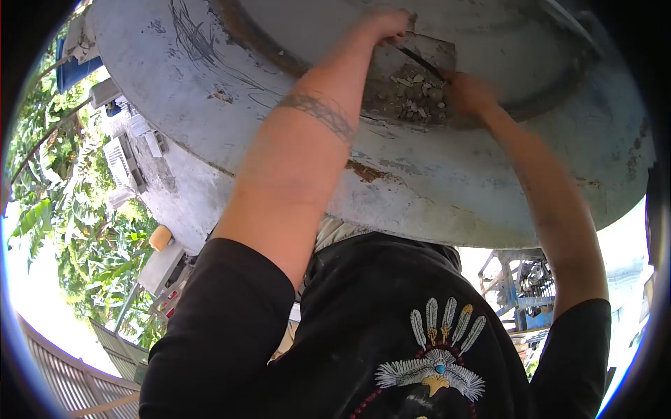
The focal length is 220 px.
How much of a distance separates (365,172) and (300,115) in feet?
0.640

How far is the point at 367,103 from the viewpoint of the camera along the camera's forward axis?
1.958 ft

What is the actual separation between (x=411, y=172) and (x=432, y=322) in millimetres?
275

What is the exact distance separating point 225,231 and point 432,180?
331 mm

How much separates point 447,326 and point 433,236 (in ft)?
0.465

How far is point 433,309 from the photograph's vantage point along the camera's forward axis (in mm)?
164

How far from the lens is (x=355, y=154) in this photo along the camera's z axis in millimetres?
383

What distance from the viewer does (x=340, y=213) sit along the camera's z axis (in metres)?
0.273

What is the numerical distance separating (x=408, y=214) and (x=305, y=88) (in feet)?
0.690

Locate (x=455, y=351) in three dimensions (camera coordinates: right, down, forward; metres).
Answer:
(0.100, 0.110, 0.130)

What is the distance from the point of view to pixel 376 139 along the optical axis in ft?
1.483

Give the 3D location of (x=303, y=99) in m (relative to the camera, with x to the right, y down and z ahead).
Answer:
(-0.026, -0.103, 0.169)

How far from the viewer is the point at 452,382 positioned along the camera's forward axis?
0.341ft

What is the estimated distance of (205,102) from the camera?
0.290 meters

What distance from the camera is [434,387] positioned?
104 millimetres

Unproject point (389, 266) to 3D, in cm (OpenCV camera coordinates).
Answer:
(7.4, 6.5, 27.3)

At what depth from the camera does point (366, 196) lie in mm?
300

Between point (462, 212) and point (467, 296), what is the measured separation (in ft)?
0.548
